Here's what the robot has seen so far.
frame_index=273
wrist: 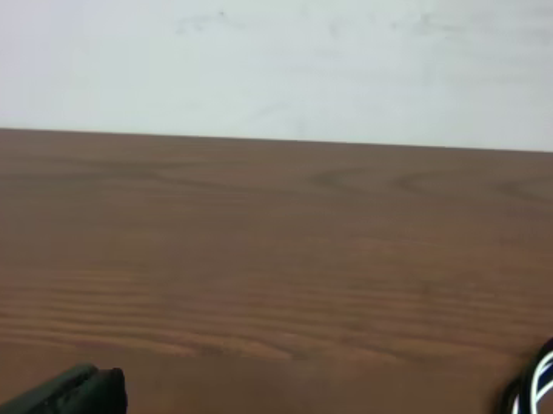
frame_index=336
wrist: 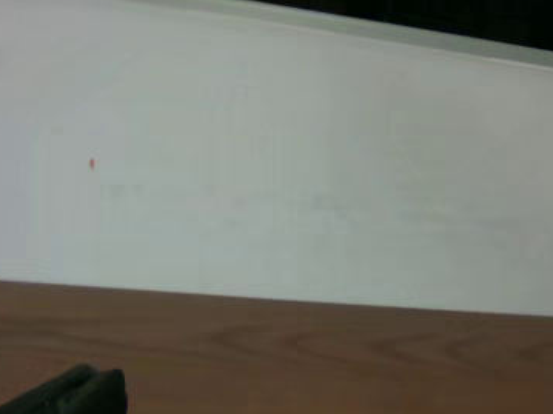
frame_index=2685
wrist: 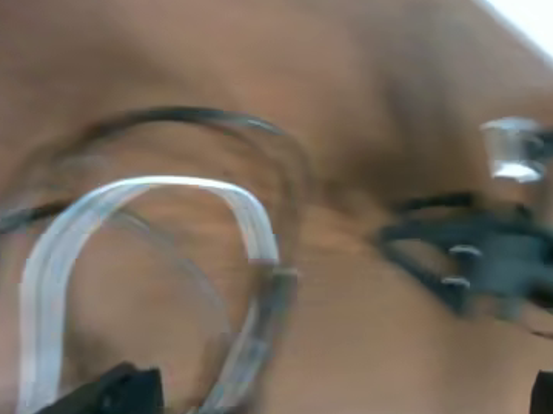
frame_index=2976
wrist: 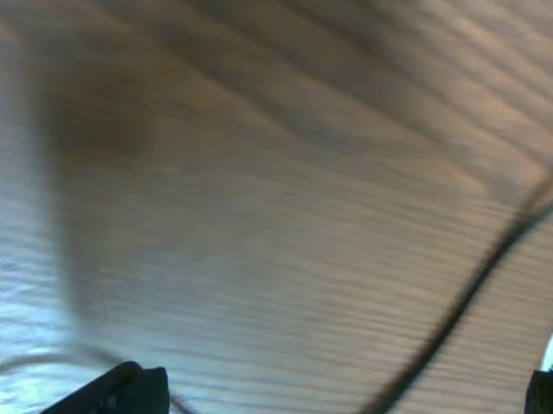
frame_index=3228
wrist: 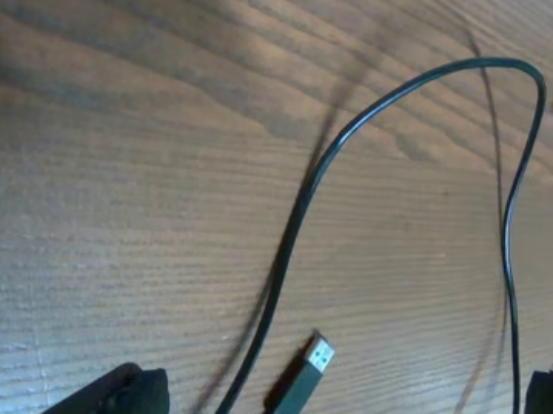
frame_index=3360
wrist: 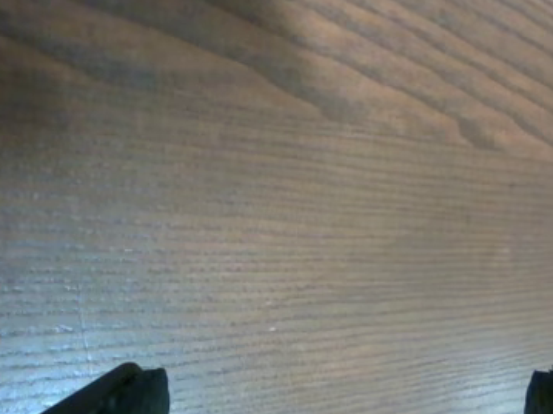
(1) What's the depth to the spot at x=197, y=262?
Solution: About 181 millimetres.
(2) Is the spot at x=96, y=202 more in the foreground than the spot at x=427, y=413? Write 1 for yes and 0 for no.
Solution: 1
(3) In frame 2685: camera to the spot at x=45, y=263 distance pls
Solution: About 258 millimetres.
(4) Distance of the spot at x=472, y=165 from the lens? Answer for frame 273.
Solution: About 552 millimetres.
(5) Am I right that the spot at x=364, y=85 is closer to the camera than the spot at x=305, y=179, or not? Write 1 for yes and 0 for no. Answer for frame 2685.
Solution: 0
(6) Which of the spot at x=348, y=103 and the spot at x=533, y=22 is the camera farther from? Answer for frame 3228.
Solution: The spot at x=533, y=22.
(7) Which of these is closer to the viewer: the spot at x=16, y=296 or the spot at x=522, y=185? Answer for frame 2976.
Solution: The spot at x=16, y=296.
